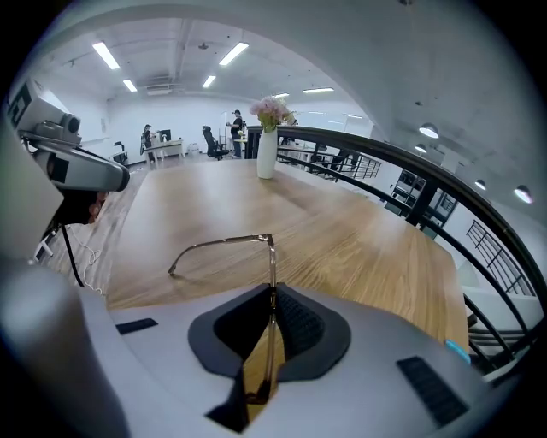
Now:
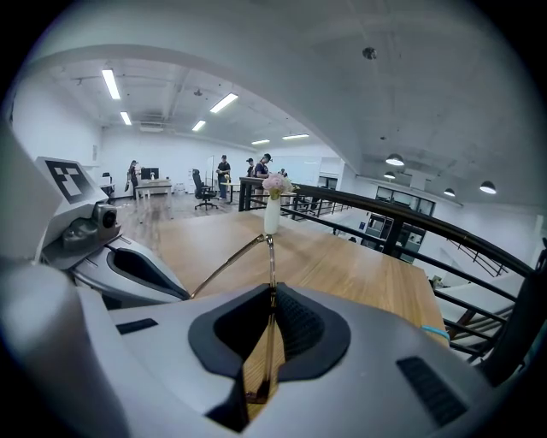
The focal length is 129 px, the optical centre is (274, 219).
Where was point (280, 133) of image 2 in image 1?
[301, 86]
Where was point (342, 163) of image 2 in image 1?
[370, 125]
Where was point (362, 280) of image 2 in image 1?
[377, 248]
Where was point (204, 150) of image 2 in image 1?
[217, 107]
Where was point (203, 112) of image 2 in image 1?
[213, 67]
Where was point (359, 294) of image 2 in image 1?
[368, 269]
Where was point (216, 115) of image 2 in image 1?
[227, 68]
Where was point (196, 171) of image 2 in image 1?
[207, 128]
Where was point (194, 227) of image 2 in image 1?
[180, 172]
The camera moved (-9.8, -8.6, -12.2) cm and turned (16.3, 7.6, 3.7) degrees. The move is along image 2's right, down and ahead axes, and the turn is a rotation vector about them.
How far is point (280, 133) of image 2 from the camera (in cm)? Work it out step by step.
Same point in image 1: (301, 86)
Lens distortion: too large to triangulate
Estimated depth ~ 484.6 cm
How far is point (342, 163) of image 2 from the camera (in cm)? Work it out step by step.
Same point in image 1: (370, 125)
Lens distortion: too large to triangulate
Estimated depth ~ 419.6 cm
